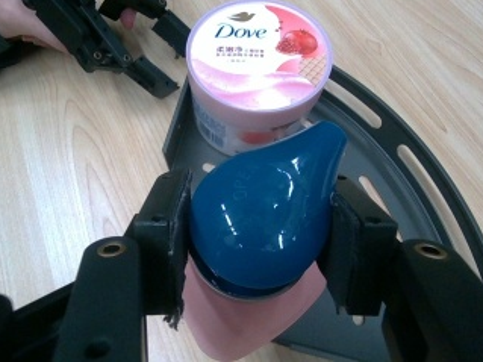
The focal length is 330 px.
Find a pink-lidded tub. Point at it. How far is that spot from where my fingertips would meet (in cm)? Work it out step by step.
Where the fingertips would meet: at (243, 198), depth ~ 11.2 cm
Pink-lidded tub: at (259, 47), depth ~ 21.6 cm
Ahead = object depth - fingertip depth = 21.6 - 11.2 = 10.4 cm
Right of the fingertips ~ 1.9 cm
Down from the fingertips ~ -9.3 cm
Straight-line distance = sqrt(ahead**2 + right**2 + down**2) = sqrt(10.4**2 + 1.9**2 + (-9.3)**2) = 14.1 cm
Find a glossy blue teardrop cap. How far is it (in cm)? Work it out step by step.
Pixel: (261, 208)
Edges: (245, 295), (273, 145)
Size in pixels = sqrt((273 - 245)**2 + (295 - 145)**2) = 153 px
Real size ~ 4.3 cm
Distance from the camera = focal length * real size / size in pixels = 330 * 4.3 / 153 = 9.3 cm
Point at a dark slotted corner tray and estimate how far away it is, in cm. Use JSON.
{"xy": [421, 199], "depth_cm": 24.4}
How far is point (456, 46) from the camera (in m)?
0.312
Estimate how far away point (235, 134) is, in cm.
22.7
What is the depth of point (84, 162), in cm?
26.4
